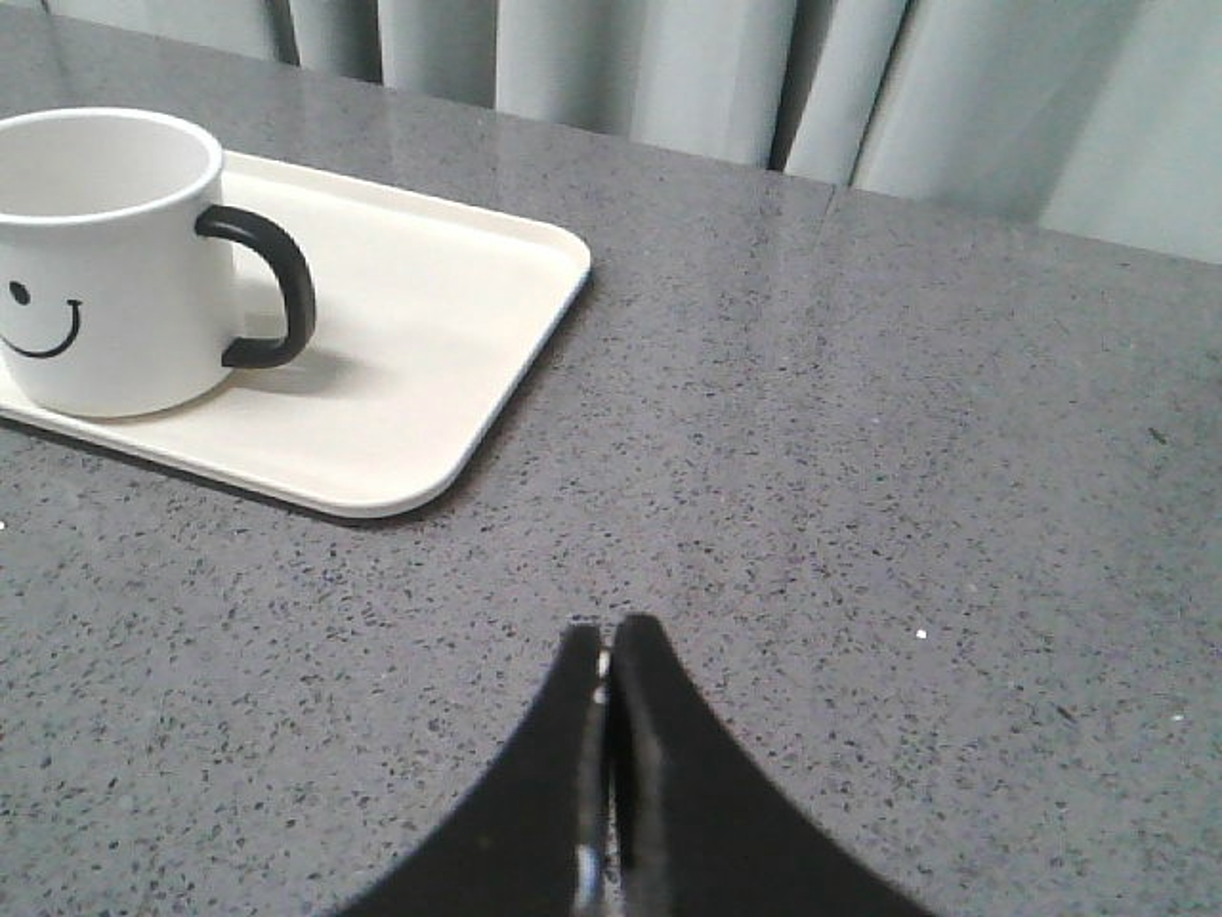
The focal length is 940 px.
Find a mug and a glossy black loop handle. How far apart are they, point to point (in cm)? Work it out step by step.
Mug: at (121, 316), depth ≈ 32.6 cm
Glossy black loop handle: at (243, 228), depth ≈ 33.1 cm
Difference across the image ≈ 5.1 cm
Depth difference = 33.1 - 32.6 = 0.5 cm
Straight-line distance = √(difference across the image² + depth difference²) = √(5.1² + 0.5²) = 5.1 cm
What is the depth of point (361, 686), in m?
0.279
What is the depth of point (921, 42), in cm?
52.2
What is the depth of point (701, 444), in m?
0.379
